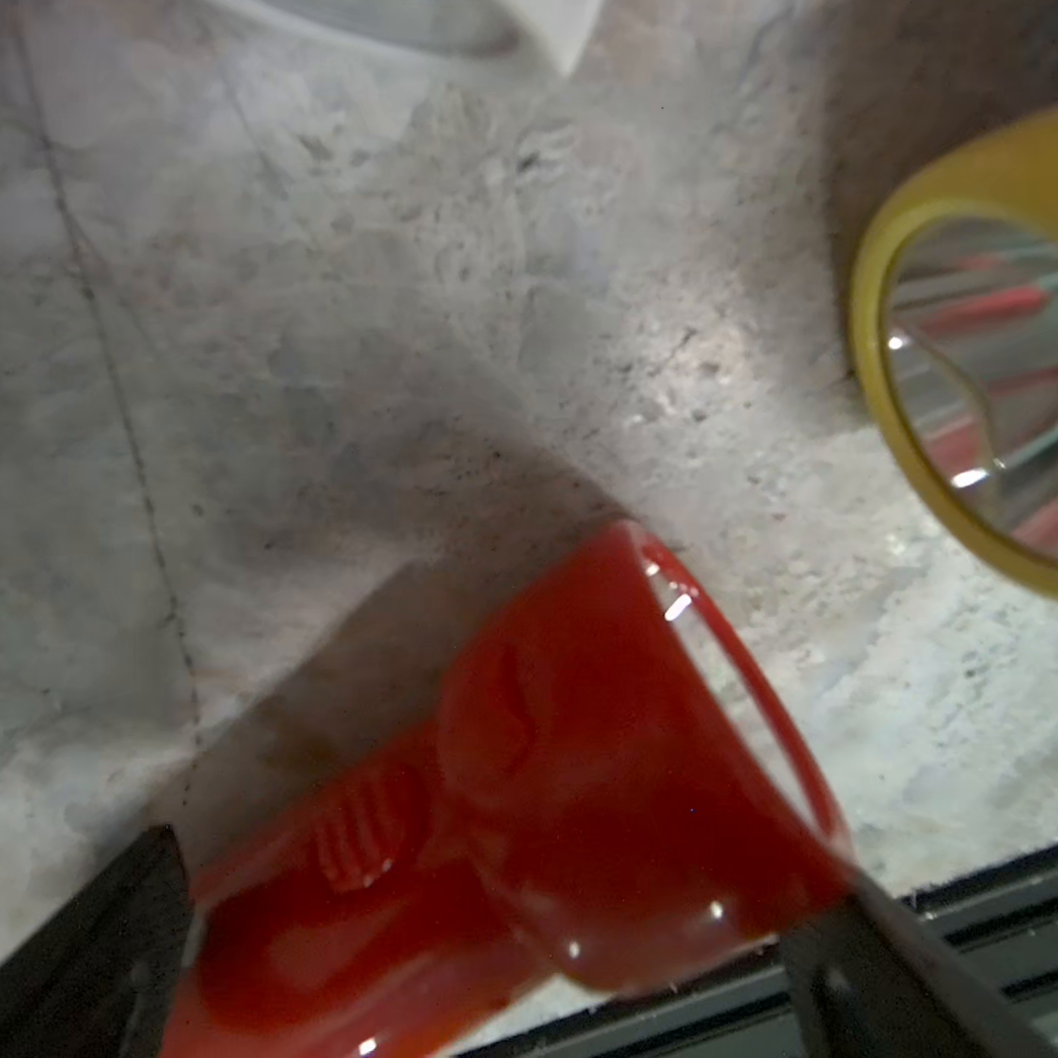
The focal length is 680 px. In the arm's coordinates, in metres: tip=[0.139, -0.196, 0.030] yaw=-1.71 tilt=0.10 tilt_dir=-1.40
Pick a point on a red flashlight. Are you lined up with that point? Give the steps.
Red flashlight: at (569, 791)
Spot straight below the gripper: (476, 848)
Offset right in the picture ~ 0.009 m
Offset up in the picture ~ 0.021 m
Picture right, in the arm's axes = (cos(yaw), sin(yaw)) = (cos(-1.71), sin(-1.71)) = (-0.139, -0.990)
Picture up, in the arm's axes = (-sin(yaw), cos(yaw)) = (0.990, -0.139)
Move = offset right * picture right + offset up * picture up = 0.009 * (-0.139, -0.990) + 0.021 * (0.990, -0.139) = (0.020, -0.012) m
New position = tip + move = (0.139, -0.196) + (0.020, -0.012) = (0.159, -0.208) m
Distance to move = sqrt(0.020**2 + (-0.012)**2) = 0.023 m
Lined up (within 0.02 m)? 0.023 >= 0.02, so no
